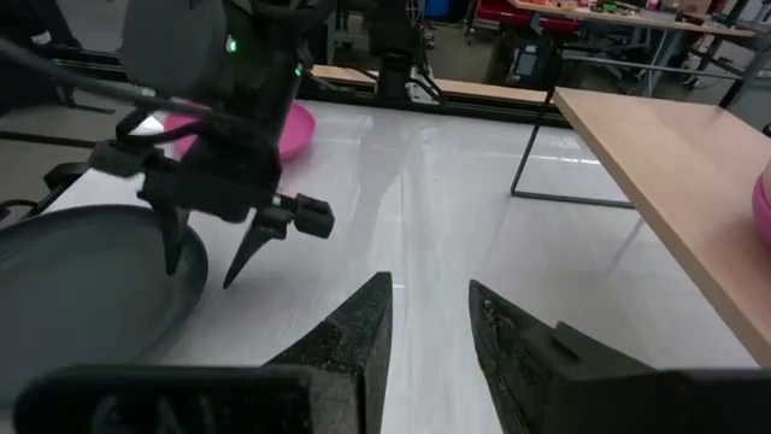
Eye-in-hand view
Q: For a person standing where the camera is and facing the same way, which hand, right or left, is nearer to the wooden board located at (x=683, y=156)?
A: right
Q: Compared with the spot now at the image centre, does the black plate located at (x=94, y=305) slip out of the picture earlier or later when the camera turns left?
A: later
